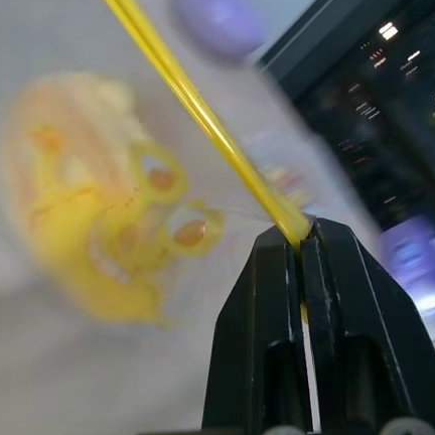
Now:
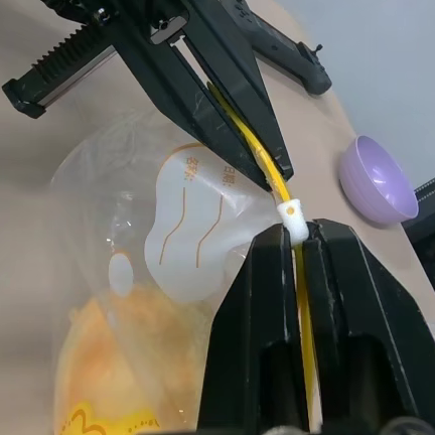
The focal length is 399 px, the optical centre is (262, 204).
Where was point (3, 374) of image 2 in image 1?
out of view
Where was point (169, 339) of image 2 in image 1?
out of view
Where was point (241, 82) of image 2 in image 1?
out of view
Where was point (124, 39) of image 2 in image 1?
moved
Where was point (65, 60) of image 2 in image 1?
out of view
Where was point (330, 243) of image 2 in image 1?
on the gripper
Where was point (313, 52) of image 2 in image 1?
out of view
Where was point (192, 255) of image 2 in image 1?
out of view
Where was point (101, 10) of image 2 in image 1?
out of view
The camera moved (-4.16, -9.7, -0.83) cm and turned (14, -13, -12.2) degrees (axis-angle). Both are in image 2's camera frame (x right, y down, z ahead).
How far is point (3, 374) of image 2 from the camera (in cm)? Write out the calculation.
In image 1: out of view, so can't triangulate
Estimated depth ≈ 17.2 cm
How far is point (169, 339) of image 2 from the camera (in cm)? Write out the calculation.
In image 1: out of view, so can't triangulate
Estimated depth ≈ 14.6 cm
